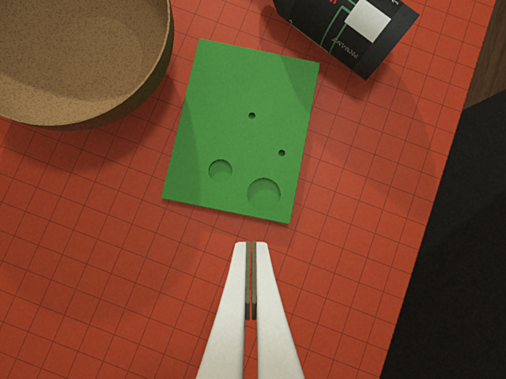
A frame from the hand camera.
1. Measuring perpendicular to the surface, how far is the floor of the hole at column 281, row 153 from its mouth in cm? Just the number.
0.6
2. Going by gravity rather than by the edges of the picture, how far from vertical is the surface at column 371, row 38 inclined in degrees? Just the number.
47
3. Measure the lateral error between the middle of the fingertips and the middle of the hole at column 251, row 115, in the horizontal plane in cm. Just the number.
10.4
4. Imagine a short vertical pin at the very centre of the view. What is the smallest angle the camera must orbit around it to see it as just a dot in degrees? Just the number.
6
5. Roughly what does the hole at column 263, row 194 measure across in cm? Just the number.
2.9
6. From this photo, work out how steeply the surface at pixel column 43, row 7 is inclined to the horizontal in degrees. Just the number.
37
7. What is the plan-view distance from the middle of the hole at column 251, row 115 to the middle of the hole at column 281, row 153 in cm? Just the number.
4.3
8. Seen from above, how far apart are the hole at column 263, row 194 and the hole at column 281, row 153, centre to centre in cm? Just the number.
4.0
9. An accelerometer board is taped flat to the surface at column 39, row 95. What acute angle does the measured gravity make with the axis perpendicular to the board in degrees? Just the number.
36
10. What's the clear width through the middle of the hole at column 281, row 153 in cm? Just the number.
0.6
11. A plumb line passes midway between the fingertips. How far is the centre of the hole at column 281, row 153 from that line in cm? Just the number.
7.6
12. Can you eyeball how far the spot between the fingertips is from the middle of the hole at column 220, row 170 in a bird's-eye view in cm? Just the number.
6.0
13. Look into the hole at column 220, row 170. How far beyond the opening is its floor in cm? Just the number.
0.4
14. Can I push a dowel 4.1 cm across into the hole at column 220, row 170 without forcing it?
no
